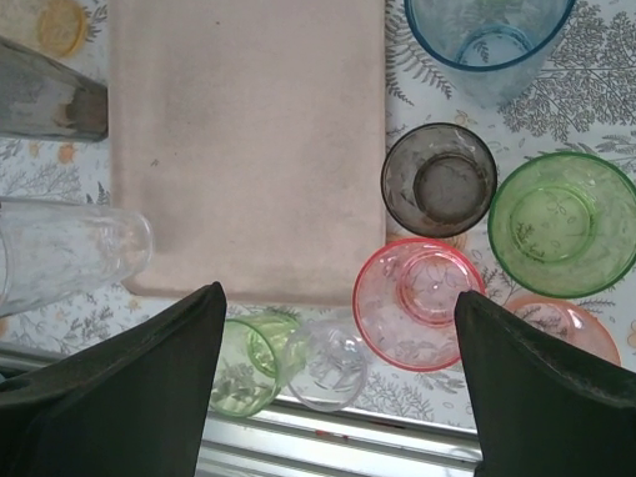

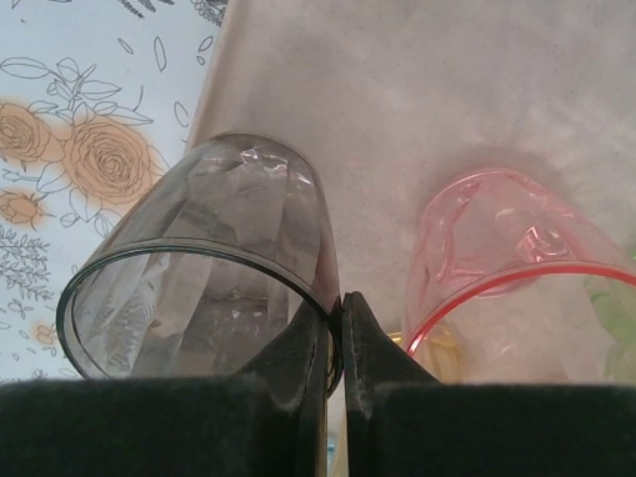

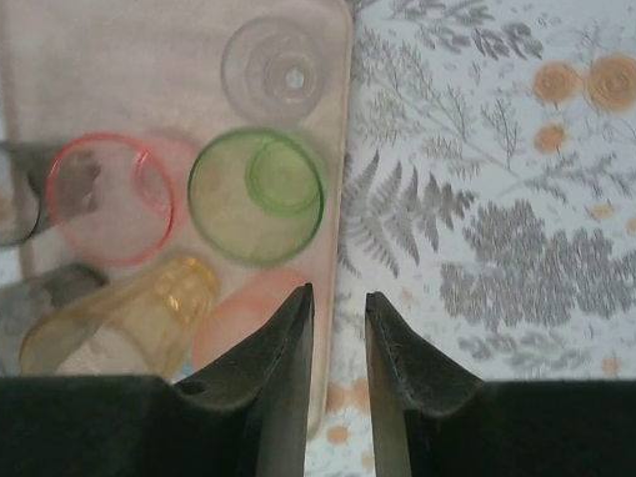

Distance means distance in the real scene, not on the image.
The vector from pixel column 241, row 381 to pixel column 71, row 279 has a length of 37.0 cm.
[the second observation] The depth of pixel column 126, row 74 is 20.4 cm.
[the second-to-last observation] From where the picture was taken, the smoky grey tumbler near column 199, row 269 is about 17.2 cm away.
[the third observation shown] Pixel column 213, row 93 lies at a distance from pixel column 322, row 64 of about 8.6 cm.
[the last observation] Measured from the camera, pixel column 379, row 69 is 35.1 cm away.
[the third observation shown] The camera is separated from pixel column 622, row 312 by 37.0 cm.
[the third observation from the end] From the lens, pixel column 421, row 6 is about 26.5 cm away.
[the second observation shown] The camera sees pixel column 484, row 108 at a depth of 19.0 cm.
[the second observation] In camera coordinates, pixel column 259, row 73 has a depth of 19.4 cm.
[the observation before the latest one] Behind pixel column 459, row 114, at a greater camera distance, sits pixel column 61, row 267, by 6.6 cm.
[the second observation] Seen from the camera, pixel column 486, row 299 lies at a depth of 23.5 cm.
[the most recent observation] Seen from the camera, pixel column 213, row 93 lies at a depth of 37.2 cm.
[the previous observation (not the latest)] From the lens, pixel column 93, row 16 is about 19.4 cm away.
